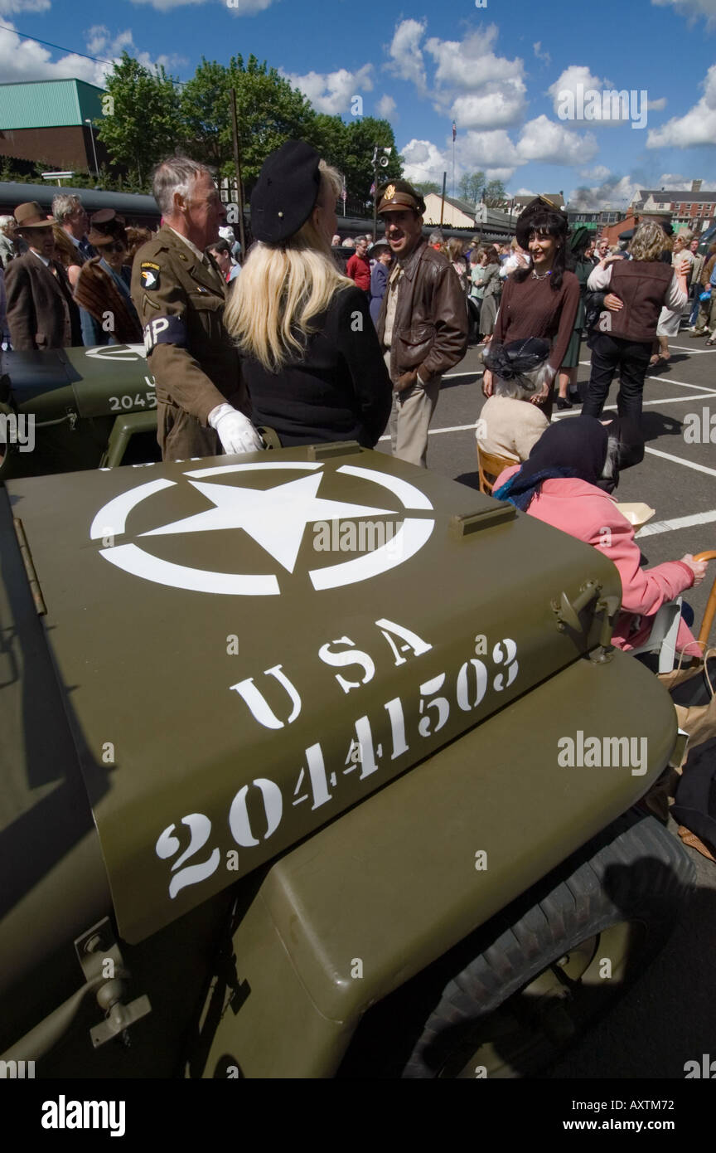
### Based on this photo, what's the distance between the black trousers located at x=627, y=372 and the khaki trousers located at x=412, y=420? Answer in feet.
5.7 feet

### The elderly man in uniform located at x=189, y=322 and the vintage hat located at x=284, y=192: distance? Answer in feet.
2.0 feet

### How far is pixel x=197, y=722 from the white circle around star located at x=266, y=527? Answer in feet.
1.7 feet

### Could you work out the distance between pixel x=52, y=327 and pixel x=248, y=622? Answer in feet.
10.2 feet

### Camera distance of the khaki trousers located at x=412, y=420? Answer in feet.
11.0 feet

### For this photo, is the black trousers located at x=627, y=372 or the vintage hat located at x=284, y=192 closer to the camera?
the vintage hat

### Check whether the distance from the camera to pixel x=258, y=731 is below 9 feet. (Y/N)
Y

